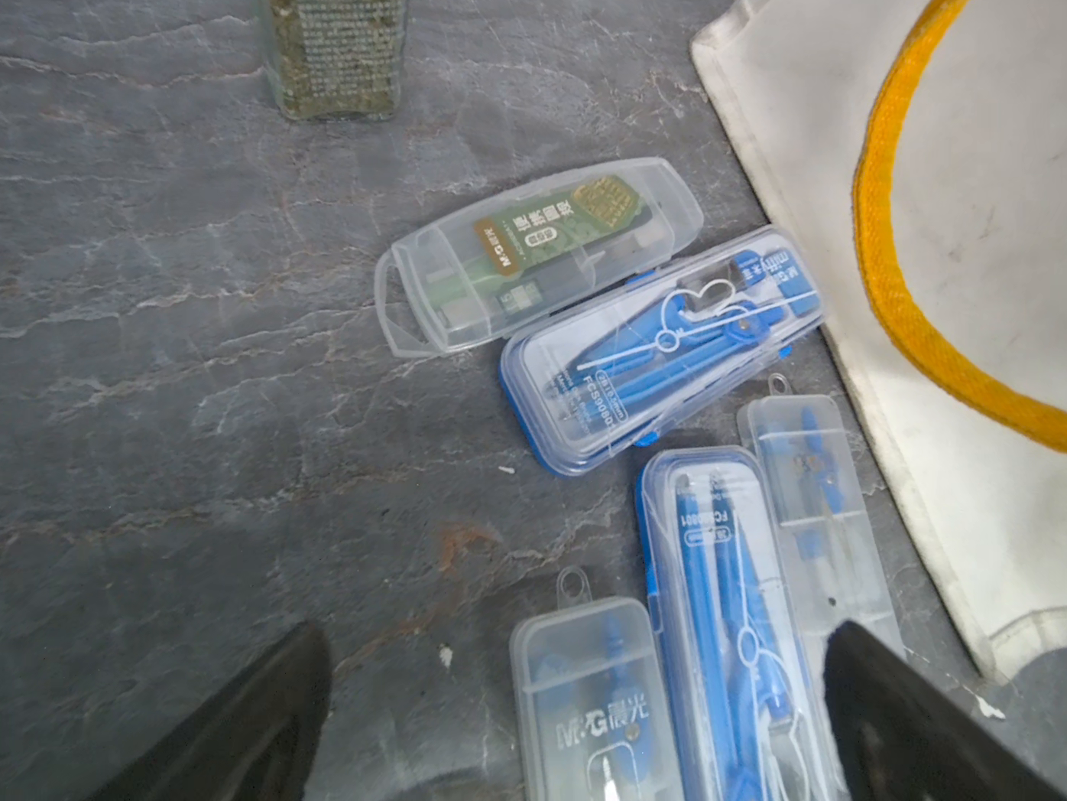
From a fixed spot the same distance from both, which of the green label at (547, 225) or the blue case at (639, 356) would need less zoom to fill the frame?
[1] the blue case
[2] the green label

1

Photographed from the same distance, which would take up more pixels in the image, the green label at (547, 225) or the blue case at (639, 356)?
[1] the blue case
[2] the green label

1

